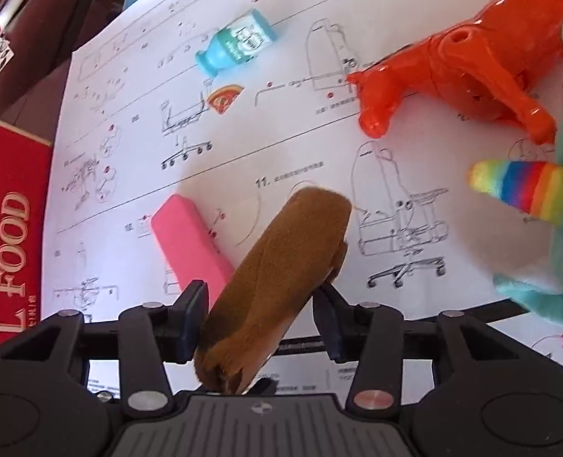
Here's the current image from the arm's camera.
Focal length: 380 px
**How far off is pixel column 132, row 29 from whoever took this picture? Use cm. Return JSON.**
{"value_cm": 40.0}

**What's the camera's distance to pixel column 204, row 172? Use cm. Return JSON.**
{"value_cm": 27.8}

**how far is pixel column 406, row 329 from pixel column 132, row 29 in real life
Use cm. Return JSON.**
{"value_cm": 46.2}

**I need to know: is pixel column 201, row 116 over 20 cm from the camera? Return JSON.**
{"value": true}

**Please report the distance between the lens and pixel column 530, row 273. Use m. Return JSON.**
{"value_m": 0.138}

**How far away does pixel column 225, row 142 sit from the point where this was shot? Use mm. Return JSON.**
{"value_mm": 275}

